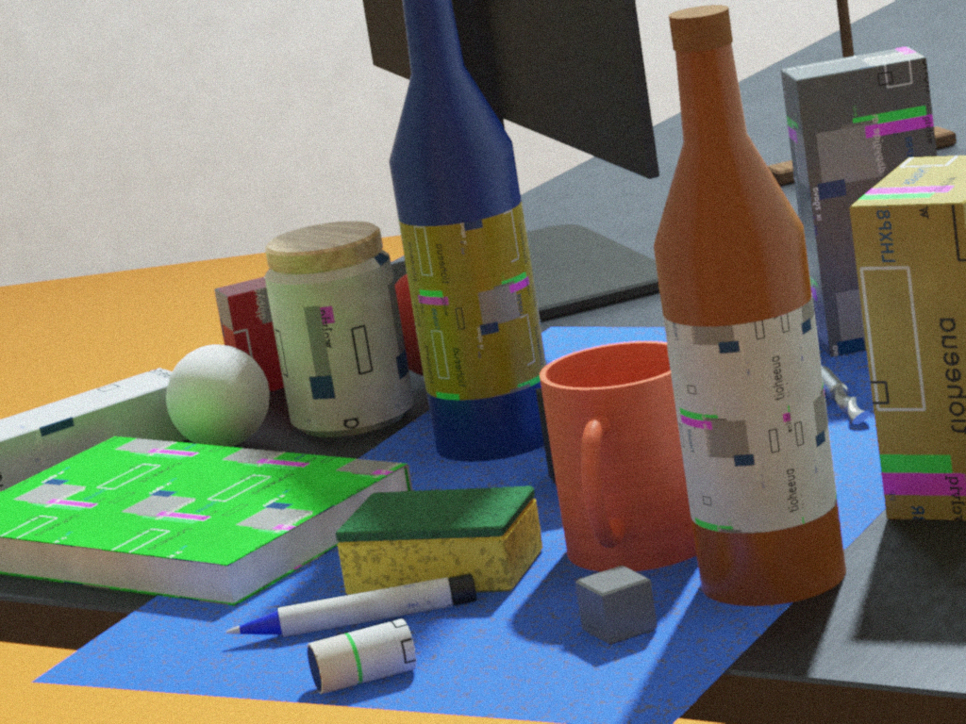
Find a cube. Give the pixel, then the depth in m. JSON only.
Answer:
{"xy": [616, 604], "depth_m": 1.449}

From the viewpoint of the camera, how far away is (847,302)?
185.1cm

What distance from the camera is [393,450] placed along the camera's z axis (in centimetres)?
181.3

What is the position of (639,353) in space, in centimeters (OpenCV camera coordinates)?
(8.6, -0.5, 159.1)

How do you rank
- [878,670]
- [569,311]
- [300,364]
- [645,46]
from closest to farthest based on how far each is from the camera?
[878,670] < [300,364] < [569,311] < [645,46]

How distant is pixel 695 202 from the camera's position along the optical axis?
1.427 meters

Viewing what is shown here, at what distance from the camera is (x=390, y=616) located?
1531 mm

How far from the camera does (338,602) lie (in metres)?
1.528

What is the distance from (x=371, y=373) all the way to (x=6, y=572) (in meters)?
0.281

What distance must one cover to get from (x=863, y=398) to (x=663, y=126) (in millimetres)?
870

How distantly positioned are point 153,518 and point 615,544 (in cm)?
30.2

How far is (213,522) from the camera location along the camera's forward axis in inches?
65.10

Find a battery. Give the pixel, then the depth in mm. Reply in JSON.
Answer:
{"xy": [361, 656], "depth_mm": 1441}

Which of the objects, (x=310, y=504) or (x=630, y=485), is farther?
(x=310, y=504)

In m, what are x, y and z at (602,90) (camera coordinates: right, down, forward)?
(0.078, -0.178, 1.889)

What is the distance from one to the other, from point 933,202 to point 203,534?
45.3cm

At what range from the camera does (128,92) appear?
5159mm

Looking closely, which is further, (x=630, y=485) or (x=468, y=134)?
(x=468, y=134)

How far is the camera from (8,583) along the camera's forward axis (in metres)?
1.684
